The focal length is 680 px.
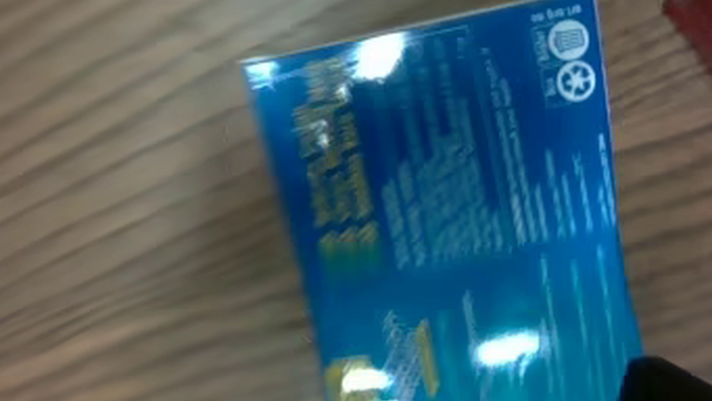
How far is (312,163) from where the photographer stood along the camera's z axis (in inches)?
6.30

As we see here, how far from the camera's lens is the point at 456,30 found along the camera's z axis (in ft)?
0.505

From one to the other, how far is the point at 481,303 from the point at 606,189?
3.9 cm

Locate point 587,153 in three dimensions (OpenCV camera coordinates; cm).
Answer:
(5.2, -1.1, 16.0)

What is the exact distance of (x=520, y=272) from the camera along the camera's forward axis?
0.543 feet

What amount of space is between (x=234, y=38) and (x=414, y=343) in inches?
3.67

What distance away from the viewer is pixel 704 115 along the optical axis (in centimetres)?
18.9

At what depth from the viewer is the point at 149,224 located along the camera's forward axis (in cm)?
19.6

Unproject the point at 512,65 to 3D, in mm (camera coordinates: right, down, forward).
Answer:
(35, -31, 156)

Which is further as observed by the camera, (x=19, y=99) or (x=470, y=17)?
(x=19, y=99)

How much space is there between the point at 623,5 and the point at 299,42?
0.086 metres

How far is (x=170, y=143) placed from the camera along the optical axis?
19.0 centimetres

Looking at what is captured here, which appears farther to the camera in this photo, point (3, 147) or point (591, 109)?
point (3, 147)

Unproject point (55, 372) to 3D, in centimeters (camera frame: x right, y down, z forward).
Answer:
(-9.4, 5.4, 20.7)

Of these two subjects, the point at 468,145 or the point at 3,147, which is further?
the point at 3,147

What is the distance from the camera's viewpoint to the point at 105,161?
0.191 meters

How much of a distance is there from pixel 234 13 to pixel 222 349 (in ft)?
0.326

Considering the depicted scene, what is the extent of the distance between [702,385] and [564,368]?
0.088 m

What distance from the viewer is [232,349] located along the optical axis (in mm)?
205

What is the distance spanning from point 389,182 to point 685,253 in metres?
0.093

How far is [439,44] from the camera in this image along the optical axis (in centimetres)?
15.4
